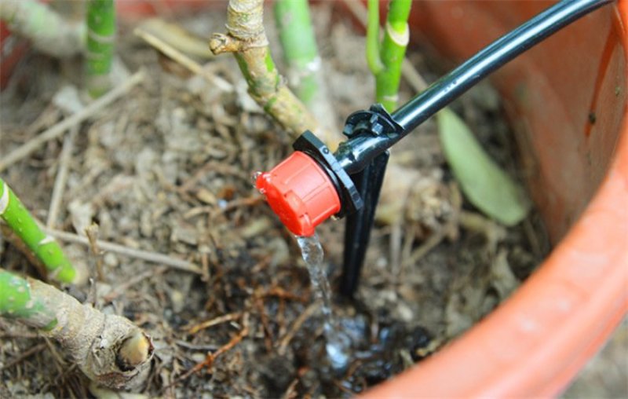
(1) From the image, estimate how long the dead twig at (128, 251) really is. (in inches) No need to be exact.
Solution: about 2in
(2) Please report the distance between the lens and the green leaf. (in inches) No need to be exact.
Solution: about 16in
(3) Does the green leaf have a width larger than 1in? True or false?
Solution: false
